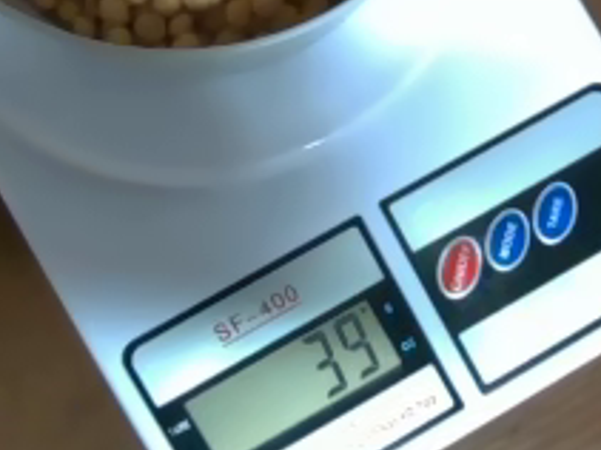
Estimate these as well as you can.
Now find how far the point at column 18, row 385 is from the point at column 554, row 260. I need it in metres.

Roughly 0.143 m in a straight line.

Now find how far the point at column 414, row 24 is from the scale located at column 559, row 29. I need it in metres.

Roughly 0.043 m in a straight line.

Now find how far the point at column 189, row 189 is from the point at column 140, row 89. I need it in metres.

Roughly 0.036 m in a straight line.

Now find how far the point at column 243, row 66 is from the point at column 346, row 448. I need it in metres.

Roughly 0.096 m in a straight line.

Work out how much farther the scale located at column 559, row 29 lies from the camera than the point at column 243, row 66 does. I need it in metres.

Approximately 0.047 m.

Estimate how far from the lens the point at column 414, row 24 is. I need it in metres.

About 0.226 m.

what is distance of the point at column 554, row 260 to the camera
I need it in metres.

0.235 m, roughly.

